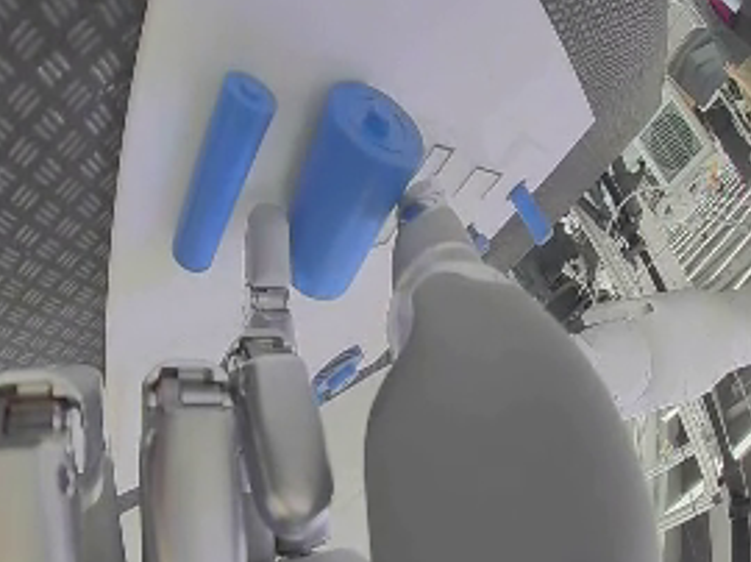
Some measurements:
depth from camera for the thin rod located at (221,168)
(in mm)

89 mm

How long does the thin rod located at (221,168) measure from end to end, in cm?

5.0 cm

